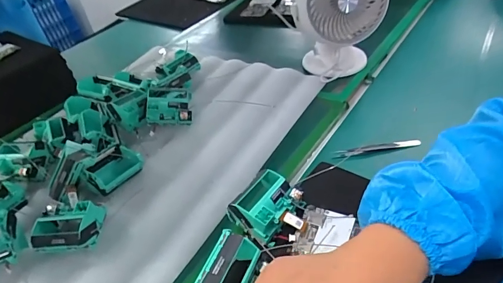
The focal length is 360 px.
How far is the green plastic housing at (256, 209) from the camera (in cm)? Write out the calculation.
Edge pixels: (283, 177), (238, 225)
Real size ≈ 7.2 cm
Size in pixels = sqrt((283 - 238)^2 + (225 - 177)^2) = 66 px
Depth = focal length * real size / size in pixels = 360 * 7.2 / 66 = 39.3 cm
